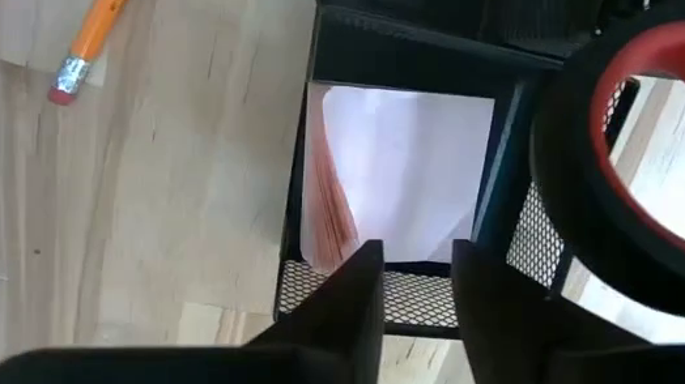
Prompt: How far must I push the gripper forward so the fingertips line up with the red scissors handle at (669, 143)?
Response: 10.0 cm

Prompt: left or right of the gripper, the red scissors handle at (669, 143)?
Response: Right

